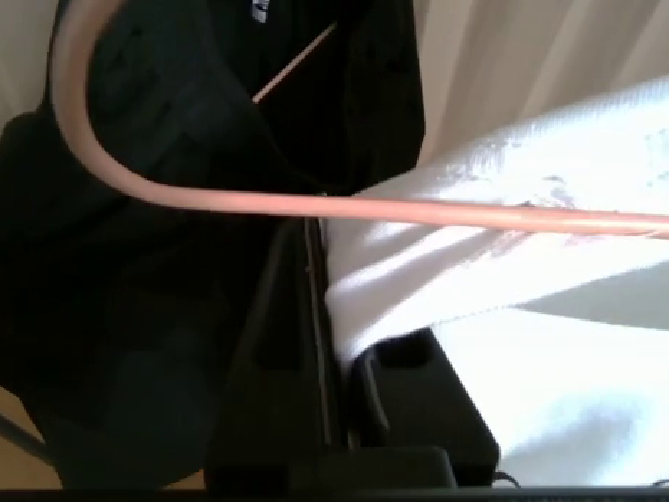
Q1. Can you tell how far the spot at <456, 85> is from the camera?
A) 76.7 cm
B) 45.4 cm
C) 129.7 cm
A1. A

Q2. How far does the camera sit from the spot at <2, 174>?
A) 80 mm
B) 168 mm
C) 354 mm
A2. B

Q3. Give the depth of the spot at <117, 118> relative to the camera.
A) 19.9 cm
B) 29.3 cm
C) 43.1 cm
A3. A

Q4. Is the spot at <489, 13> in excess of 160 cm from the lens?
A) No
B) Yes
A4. A

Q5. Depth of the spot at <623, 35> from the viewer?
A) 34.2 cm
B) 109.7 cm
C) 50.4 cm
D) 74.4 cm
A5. D

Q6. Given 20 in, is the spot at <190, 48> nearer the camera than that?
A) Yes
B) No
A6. A

